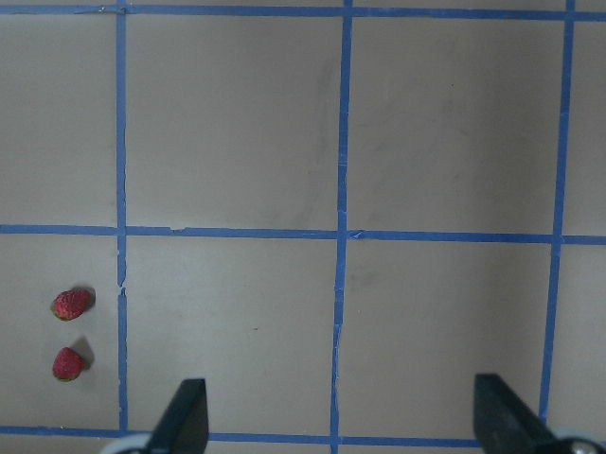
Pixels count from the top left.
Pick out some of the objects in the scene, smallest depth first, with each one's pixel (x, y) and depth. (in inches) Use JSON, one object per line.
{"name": "red strawberry", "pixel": [69, 305], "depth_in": 18.2}
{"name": "red strawberry", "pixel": [67, 365], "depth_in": 18.5}

